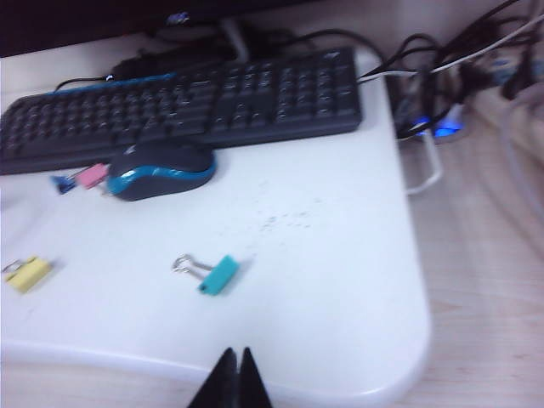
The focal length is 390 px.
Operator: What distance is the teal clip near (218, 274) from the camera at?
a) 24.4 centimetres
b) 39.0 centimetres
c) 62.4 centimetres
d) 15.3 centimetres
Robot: a
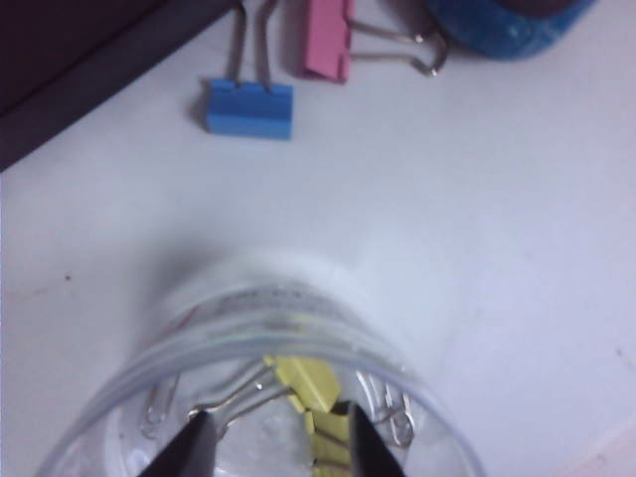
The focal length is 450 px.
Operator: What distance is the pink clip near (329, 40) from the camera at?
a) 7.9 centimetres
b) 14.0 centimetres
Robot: b
